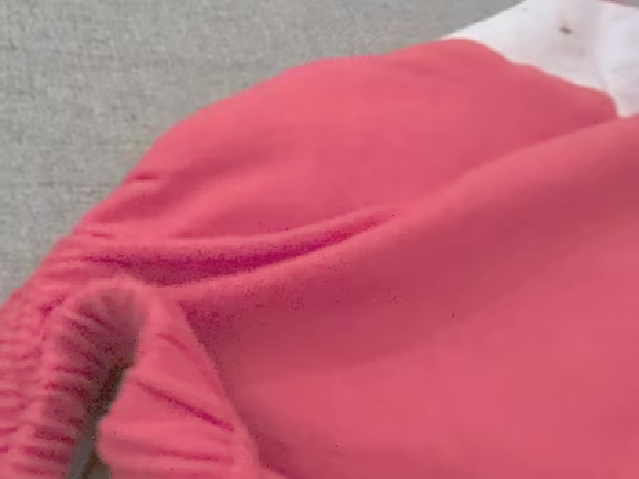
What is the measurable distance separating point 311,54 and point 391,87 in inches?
1.20

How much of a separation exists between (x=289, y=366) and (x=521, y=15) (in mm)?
124

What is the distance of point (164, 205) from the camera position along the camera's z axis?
0.117 meters

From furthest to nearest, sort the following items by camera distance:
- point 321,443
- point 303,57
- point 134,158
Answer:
point 303,57 > point 134,158 > point 321,443

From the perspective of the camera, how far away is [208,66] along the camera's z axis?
0.504ft

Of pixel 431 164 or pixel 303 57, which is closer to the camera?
pixel 431 164

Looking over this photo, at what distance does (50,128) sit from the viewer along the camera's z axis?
124 millimetres

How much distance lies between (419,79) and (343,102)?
21 mm

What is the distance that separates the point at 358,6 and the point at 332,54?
0.027 meters

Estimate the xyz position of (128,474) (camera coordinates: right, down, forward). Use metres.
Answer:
(-0.021, 0.026, 0.071)

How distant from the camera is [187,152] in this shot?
0.122 metres

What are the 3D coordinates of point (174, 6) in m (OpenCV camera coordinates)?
(-0.034, -0.055, 0.162)

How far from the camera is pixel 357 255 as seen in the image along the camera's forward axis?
0.116 meters

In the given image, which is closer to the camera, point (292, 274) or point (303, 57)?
point (292, 274)

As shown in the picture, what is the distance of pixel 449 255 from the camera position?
126 mm

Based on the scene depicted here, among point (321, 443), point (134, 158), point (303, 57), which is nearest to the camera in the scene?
point (321, 443)

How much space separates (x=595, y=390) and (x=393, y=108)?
0.064 metres

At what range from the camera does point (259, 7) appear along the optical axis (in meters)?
0.176

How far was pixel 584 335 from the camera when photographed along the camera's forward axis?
13.4 centimetres

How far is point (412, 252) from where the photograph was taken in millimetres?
122

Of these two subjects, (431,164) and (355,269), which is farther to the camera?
(431,164)

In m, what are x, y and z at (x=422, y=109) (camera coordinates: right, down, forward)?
(0.020, -0.026, 0.148)
